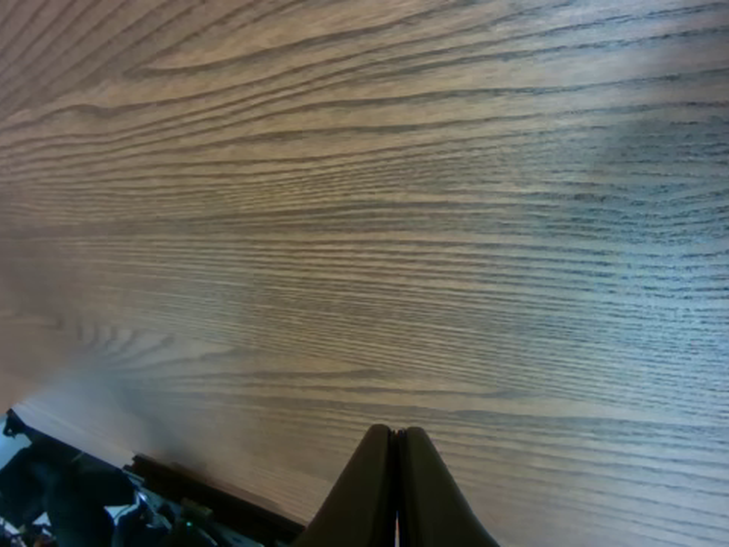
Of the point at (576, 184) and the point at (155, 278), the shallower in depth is the point at (576, 184).
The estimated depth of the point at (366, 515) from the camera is 2.4 inches.
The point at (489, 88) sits 5.8 inches from the camera.
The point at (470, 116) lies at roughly 6.1 inches from the camera.
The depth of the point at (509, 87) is 5.6 inches.
